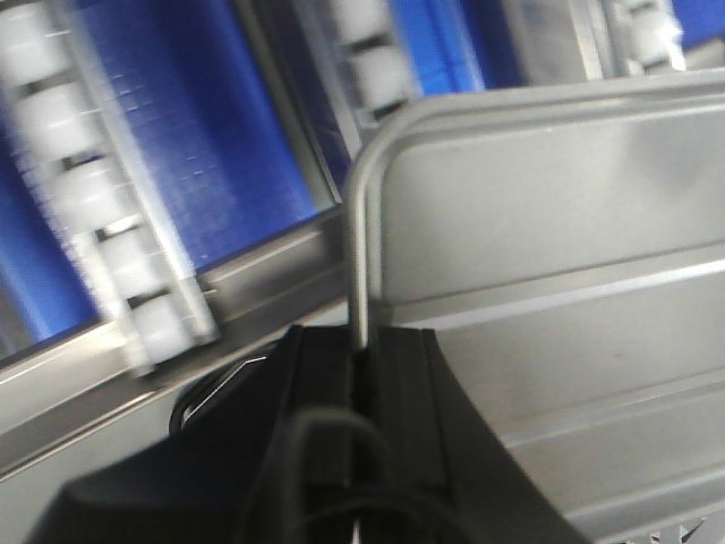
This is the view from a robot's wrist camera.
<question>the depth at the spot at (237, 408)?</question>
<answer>Estimated at 8.4 centimeters.</answer>
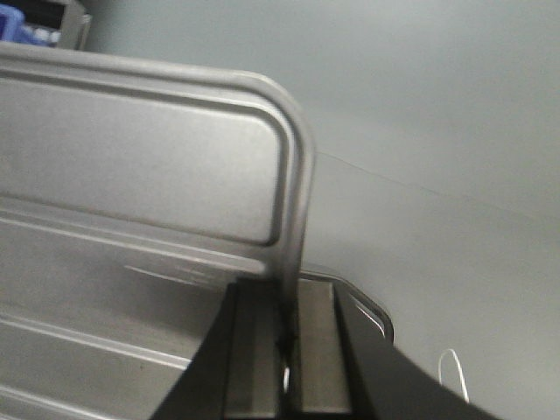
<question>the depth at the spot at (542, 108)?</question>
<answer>Estimated at 92.4 centimeters.</answer>
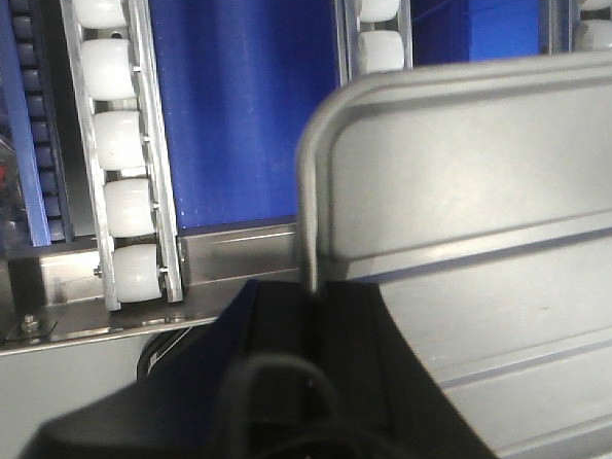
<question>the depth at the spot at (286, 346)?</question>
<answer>Estimated at 9.4 centimeters.</answer>
